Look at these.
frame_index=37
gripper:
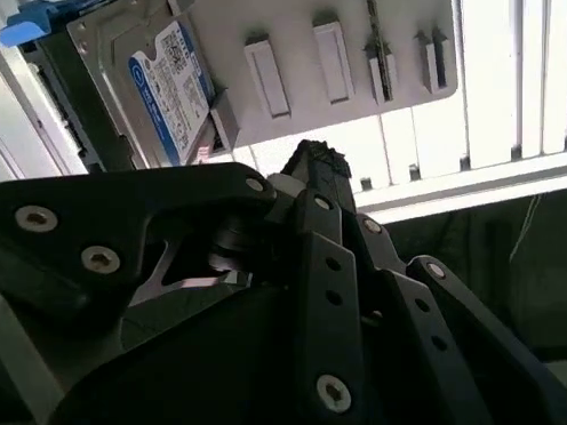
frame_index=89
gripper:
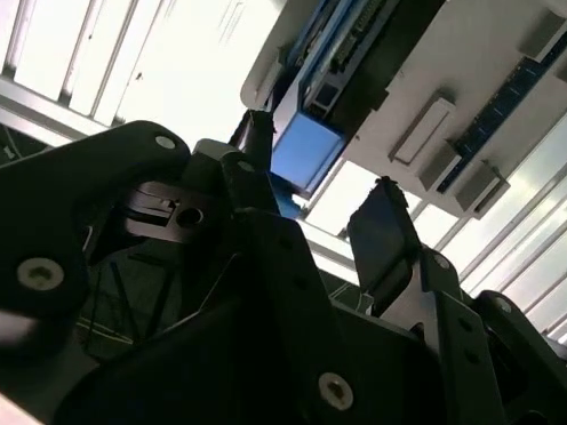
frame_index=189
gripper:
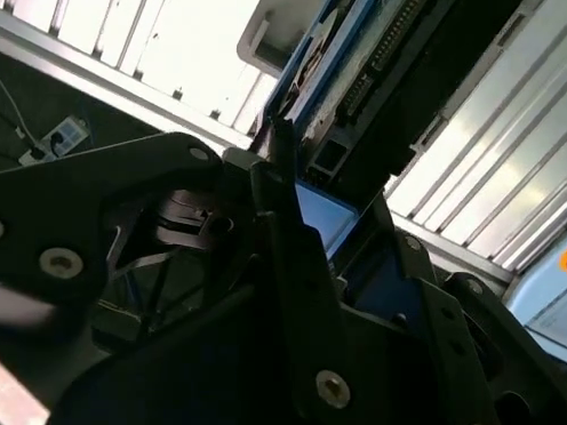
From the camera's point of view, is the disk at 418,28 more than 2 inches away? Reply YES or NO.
YES
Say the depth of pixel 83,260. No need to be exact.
3 inches
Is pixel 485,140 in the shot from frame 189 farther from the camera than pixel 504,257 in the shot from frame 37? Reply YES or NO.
NO
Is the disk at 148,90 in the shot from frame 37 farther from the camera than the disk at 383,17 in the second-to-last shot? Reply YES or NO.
YES
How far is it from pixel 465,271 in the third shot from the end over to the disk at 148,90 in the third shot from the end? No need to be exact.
56 inches
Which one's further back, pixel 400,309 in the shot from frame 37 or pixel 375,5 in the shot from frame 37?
pixel 375,5 in the shot from frame 37
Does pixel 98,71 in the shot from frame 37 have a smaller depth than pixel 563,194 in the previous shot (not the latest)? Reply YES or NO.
YES
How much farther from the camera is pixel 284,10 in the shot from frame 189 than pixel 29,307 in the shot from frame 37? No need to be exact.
12 inches
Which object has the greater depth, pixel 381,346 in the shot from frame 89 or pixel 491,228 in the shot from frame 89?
pixel 491,228 in the shot from frame 89
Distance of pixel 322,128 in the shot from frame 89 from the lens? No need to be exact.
6 inches
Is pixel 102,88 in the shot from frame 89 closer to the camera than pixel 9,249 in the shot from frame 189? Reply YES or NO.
NO
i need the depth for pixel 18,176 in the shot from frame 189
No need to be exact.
3 inches
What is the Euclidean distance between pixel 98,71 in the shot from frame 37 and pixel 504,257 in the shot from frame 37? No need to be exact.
58 inches
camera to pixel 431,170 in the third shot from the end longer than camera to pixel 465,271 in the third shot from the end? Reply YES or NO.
NO
